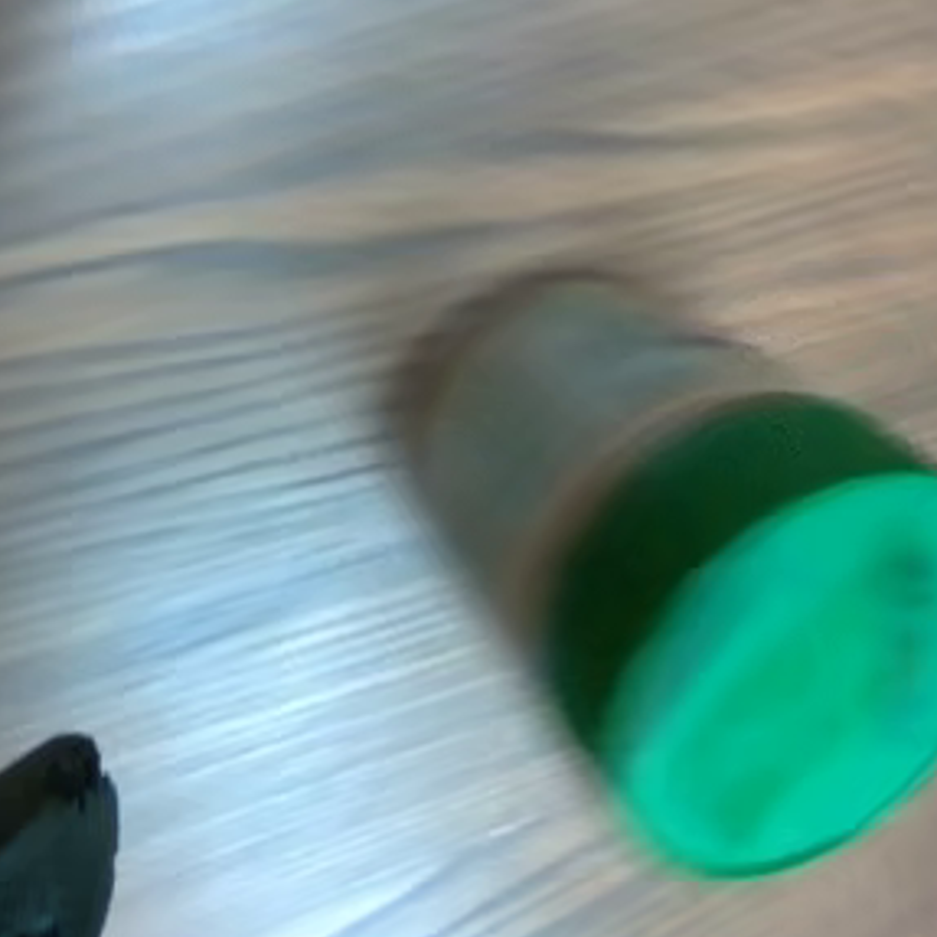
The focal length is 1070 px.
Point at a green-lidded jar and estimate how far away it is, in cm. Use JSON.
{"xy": [746, 572], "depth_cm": 12.8}
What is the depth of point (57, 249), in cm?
15.9
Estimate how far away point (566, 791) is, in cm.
25.3
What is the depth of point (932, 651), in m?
0.145
